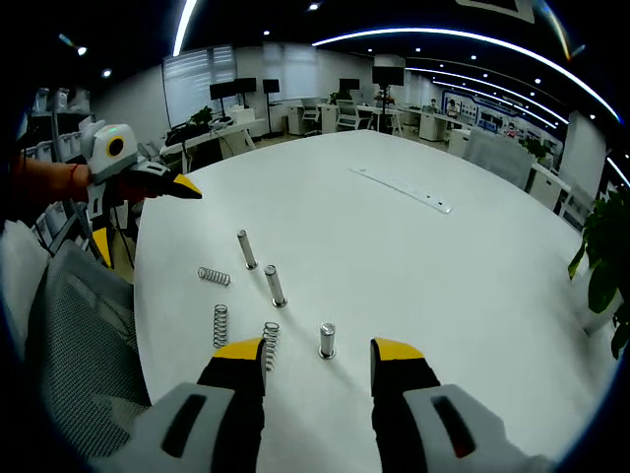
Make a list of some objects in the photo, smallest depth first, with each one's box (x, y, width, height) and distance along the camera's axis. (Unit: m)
- silver metal pin: [319, 323, 17, 37], 0.150 m
- metal coil spring: [263, 322, 17, 50], 0.208 m
- metal coil spring: [214, 304, 14, 45], 0.222 m
- silver metal pin: [264, 265, 23, 42], 0.227 m
- metal coil spring: [198, 267, 32, 19], 0.268 m
- silver metal pin: [237, 230, 21, 40], 0.278 m
- white desk: [135, 130, 479, 342], 0.321 m
- white desk: [159, 118, 106, 56], 1.896 m
- black monitor: [372, 66, 33, 20], 2.480 m
- black monitor: [210, 82, 26, 18], 2.962 m
- white office chair: [337, 100, 33, 30], 3.201 m
- black monitor: [234, 78, 23, 16], 3.219 m
- green potted plant: [329, 91, 23, 13], 3.302 m
- black monitor: [263, 79, 17, 15], 3.630 m
- white office chair: [301, 99, 20, 37], 3.846 m
- black monitor: [340, 79, 20, 12], 4.457 m

